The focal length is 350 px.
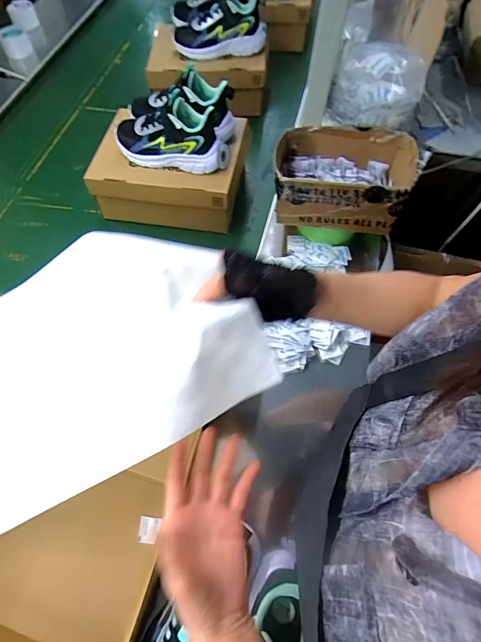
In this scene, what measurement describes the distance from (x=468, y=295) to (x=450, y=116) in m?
0.916

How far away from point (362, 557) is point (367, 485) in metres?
0.051

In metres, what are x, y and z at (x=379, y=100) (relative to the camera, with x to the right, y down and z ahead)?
(0.240, -0.385, 0.668)

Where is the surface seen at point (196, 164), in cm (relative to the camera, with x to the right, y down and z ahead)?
(-9.1, -31.0, 72.0)

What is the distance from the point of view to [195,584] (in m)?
0.243

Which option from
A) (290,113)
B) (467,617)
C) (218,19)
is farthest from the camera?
(290,113)

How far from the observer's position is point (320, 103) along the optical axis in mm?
1055

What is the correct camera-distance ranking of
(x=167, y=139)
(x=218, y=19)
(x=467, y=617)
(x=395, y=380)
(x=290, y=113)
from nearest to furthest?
(x=467, y=617) < (x=395, y=380) < (x=167, y=139) < (x=218, y=19) < (x=290, y=113)

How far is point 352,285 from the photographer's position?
381 millimetres

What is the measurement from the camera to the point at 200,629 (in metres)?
0.246

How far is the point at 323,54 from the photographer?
850 millimetres

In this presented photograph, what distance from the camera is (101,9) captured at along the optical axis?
1.157 meters

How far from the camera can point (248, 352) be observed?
32.1 cm

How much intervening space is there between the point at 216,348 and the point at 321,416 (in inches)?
21.48

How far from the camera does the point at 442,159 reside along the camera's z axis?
36.05 inches

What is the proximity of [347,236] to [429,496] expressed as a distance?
630 millimetres

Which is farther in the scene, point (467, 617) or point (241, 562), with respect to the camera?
point (241, 562)

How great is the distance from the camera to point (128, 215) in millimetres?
802

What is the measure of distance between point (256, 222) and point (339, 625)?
2.496 ft

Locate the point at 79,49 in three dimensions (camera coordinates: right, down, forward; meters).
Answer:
(-0.484, -0.803, 1.064)

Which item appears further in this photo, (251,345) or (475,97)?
(475,97)

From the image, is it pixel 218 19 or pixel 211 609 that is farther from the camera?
pixel 218 19

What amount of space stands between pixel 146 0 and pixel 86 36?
2.590 ft
